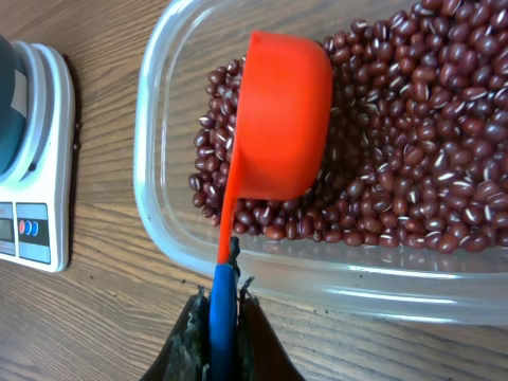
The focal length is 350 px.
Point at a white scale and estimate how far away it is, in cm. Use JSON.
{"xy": [29, 192], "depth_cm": 32.2}
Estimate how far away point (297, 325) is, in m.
0.177
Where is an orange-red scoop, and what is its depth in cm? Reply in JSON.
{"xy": [285, 91], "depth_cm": 11.0}
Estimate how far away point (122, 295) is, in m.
0.264
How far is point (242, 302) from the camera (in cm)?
8.7
